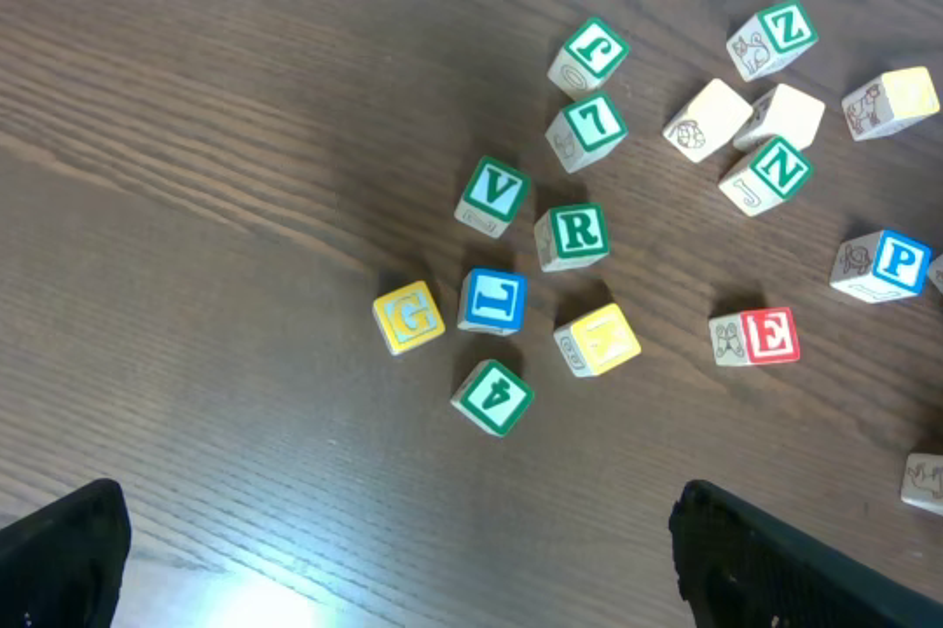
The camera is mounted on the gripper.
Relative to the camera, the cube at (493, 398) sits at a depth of 299 millimeters.
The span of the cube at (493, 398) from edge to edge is 34 millimeters.
